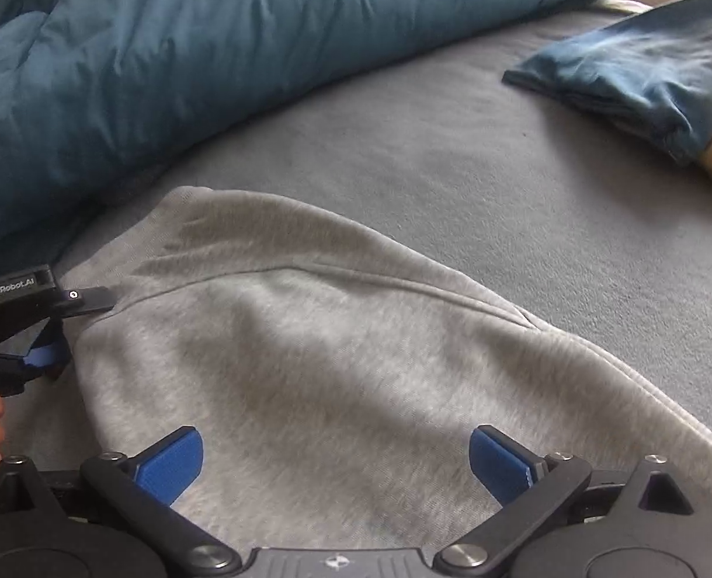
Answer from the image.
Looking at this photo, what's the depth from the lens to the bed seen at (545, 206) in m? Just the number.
0.273
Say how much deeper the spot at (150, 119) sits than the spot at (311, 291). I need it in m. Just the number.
0.142
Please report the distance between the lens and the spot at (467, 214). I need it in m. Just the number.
0.286
